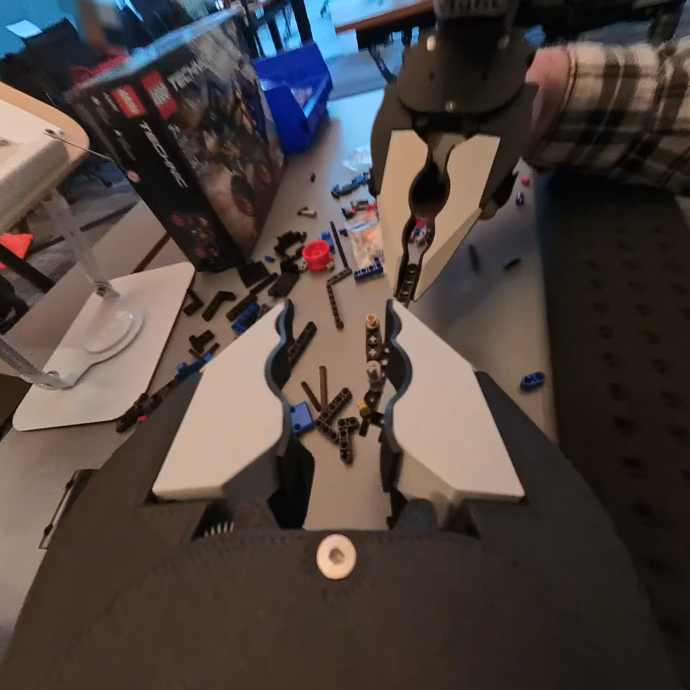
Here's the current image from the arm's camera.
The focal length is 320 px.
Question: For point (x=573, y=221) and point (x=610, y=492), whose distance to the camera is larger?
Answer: point (x=573, y=221)

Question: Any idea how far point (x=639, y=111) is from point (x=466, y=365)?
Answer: ~28.9 centimetres

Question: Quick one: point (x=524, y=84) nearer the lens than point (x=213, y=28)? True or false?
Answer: true

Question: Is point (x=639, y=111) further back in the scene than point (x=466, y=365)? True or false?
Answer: true

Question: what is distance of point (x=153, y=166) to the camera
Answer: ~29.7 centimetres

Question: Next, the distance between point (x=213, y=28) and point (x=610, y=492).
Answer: ~54.8 centimetres

